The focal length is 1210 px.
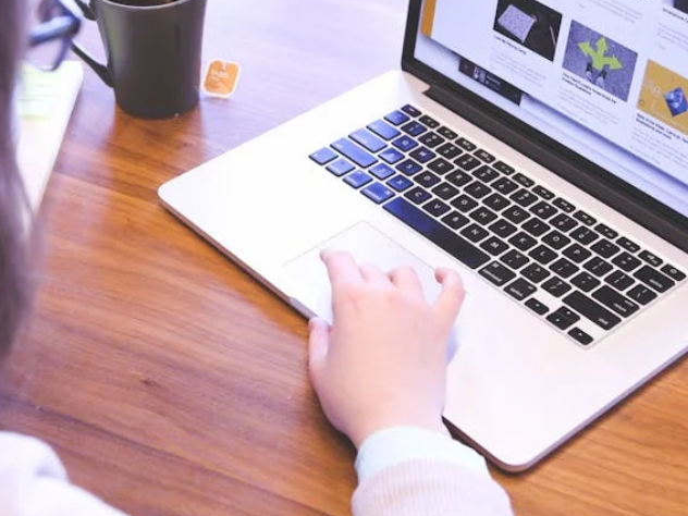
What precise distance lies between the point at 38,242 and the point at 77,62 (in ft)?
1.56

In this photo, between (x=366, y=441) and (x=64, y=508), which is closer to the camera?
(x=64, y=508)

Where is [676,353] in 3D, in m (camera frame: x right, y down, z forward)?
(0.23, 0.07, 0.87)

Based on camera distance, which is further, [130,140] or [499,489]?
[130,140]

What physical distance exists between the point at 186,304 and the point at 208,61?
12.5 inches

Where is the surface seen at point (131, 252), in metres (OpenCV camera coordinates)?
(-0.17, 0.00, 0.94)

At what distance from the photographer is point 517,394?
832mm

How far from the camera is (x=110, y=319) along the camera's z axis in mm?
880

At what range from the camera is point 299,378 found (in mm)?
847

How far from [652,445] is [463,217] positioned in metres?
0.24

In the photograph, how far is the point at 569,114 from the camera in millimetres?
981

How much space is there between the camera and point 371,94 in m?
1.09

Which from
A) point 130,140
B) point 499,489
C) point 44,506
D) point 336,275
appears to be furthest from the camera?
point 130,140

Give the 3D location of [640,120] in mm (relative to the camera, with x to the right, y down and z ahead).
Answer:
(222, -104, 930)

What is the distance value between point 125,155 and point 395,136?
23 centimetres

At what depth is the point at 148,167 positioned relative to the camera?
1.02m

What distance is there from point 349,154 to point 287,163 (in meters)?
0.05

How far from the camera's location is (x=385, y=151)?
40.4 inches

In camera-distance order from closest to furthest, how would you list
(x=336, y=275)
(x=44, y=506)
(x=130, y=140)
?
(x=44, y=506) → (x=336, y=275) → (x=130, y=140)

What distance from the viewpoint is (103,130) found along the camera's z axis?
3.47ft

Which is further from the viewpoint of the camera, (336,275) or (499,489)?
(336,275)

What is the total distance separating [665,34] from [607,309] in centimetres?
20

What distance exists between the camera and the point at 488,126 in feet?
3.43
